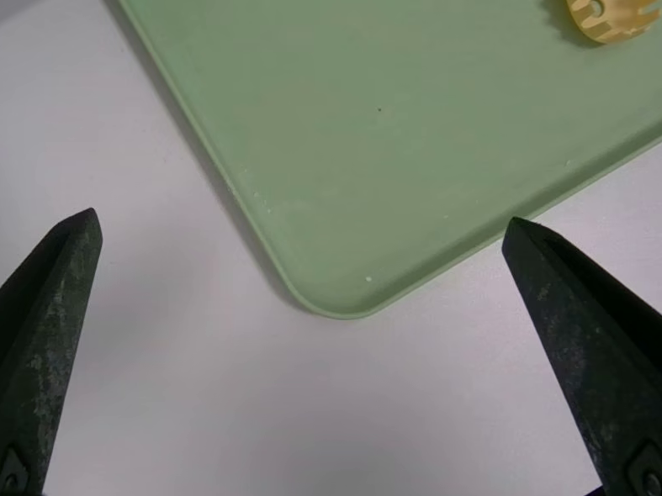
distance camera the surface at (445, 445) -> Approximately 28.9 centimetres.
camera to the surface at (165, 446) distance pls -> Approximately 26.9 centimetres.
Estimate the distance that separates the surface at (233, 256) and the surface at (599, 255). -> Approximately 19.1 centimetres.
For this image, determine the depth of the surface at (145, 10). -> Approximately 27.3 centimetres.
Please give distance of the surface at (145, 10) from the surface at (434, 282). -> Approximately 20.7 centimetres.
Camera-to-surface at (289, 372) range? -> Approximately 27.9 centimetres.
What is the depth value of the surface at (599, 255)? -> Approximately 30.2 centimetres.
